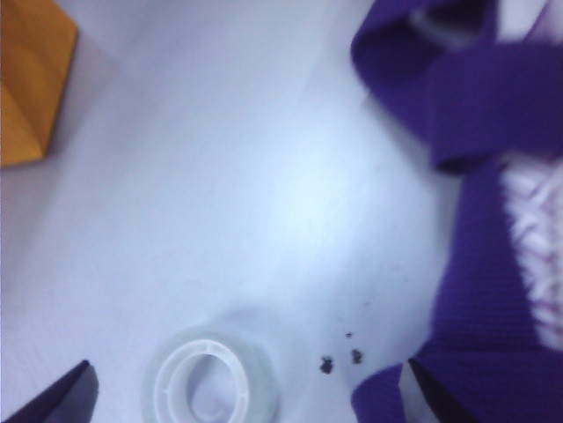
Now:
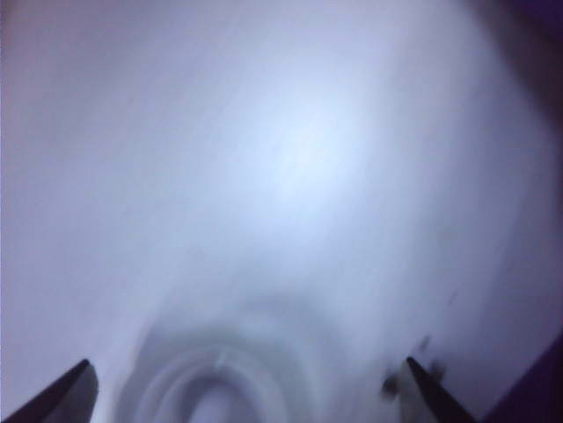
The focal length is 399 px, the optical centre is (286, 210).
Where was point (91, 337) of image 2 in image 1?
[135, 344]
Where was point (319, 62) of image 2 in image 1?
[282, 152]
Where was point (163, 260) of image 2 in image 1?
[181, 290]
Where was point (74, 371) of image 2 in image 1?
on the gripper
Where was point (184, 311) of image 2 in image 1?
[195, 324]
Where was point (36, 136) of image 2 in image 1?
[101, 212]
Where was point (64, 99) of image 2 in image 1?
[119, 187]
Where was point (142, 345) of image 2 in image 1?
[168, 348]
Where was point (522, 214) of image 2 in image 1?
[416, 247]
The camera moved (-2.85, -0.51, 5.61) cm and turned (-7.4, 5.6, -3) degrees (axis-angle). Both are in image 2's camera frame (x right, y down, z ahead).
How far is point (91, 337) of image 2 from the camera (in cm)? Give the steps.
In image 1: (135, 344)
Lens distortion: small
With the camera's turn undone = (135, 344) rotated by (7.4, -5.6, 3) degrees = (89, 284)
Parallax in y = 284 - 337 = -53 px
Pixels from centre = 284 - 210 = 74 px
Depth = (focal length × move down - pixels from centre × move ahead) / parallax = (399 × (-0.51) - 74 × 5.61) / (-53) = (-203.49 - 415.14) / (-53) = -618.63 / (-53) = 11.7 cm
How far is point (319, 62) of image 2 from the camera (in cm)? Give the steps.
In image 1: (282, 152)
Lens distortion: small
With the camera's turn undone = (282, 152) rotated by (7.4, -5.6, 3) degrees = (247, 96)
Parallax in x = 247 - 319 = -72 px
Pixels from centre = 247 - 286 = -39 px
Depth = (focal length × move right - pixels from centre × move ahead) / parallax = (399 × (-2.85) - (-39) × 5.61) / (-72) = (-1137.15 - (-218.79)) / (-72) = -918.36 / (-72) = 12.8 cm
